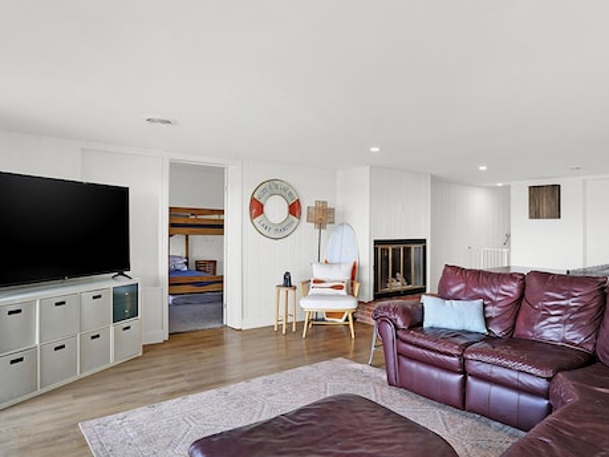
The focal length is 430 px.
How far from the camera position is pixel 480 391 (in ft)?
9.52

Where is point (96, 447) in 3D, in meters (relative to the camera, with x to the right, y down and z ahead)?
(-1.24, 1.31, 2.74)

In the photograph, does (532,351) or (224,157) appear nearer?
(532,351)

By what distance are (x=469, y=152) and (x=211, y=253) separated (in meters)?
5.62

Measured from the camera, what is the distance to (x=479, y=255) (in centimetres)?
878

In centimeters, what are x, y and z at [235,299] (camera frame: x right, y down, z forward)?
(-90, 94, 587)

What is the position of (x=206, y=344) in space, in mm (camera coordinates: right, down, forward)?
(-1098, 1315, 5048)

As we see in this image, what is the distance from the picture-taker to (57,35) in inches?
82.5

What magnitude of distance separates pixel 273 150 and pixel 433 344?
2.92m

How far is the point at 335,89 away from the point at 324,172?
3.79 metres

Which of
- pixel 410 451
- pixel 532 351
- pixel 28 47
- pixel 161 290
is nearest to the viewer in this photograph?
pixel 410 451

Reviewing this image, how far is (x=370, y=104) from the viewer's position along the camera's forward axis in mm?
3079

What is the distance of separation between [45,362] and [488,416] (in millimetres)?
3434

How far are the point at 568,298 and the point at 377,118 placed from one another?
199 centimetres

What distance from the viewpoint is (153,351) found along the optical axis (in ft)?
15.9

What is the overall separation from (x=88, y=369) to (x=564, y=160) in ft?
19.3

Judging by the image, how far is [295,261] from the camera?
6.31m

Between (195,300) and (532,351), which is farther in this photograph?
(195,300)

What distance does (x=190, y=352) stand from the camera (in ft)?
15.6

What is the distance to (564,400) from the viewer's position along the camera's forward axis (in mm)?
2276

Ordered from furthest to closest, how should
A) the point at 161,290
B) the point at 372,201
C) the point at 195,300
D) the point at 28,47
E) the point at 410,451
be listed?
the point at 195,300 > the point at 372,201 > the point at 161,290 > the point at 28,47 > the point at 410,451

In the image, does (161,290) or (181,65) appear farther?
(161,290)

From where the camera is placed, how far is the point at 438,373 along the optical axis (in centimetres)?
317
